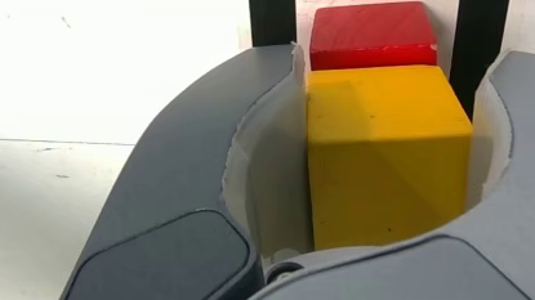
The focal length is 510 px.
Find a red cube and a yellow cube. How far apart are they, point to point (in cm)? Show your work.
Red cube: at (369, 34), depth: about 16.6 cm
Yellow cube: at (384, 153), depth: about 11.8 cm
Offset in the image plane: about 3.4 cm
Depth offset = 16.6 - 11.8 = 4.8 cm
Total distance = sqrt(offset in the image plane^2 + depth offset^2) = sqrt(3.4^2 + 4.8^2) = 5.9 cm
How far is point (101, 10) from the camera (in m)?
0.202
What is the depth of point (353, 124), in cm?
12.4
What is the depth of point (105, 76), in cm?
21.7
